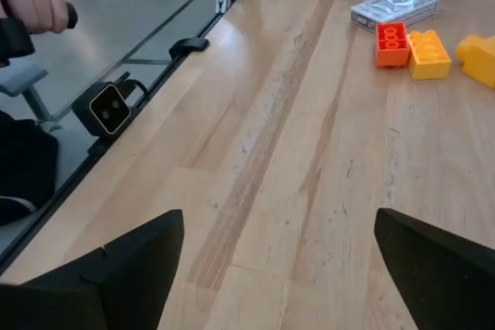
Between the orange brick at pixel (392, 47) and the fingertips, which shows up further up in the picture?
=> the orange brick at pixel (392, 47)
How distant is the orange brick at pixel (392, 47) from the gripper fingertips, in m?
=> 0.302 metres
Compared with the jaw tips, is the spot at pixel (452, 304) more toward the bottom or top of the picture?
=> bottom
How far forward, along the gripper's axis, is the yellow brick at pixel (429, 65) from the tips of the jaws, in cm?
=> 22.9 centimetres
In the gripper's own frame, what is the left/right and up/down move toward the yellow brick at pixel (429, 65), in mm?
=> right: 172 millimetres, up: 48 millimetres
